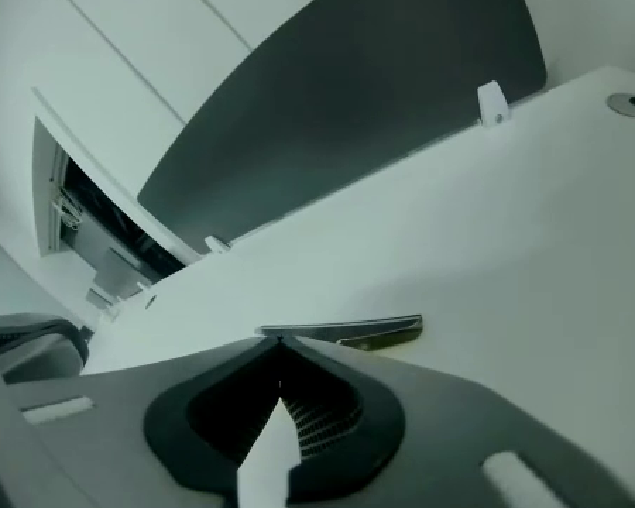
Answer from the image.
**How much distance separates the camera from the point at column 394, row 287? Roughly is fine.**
20 centimetres.

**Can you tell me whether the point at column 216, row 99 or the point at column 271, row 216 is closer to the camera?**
The point at column 216, row 99.

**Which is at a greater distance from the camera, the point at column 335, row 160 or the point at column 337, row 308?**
The point at column 335, row 160.

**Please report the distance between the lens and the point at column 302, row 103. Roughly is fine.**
24 centimetres.

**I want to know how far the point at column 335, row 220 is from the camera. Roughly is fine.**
31 centimetres.

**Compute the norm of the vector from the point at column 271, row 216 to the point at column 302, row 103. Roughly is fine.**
21 centimetres.

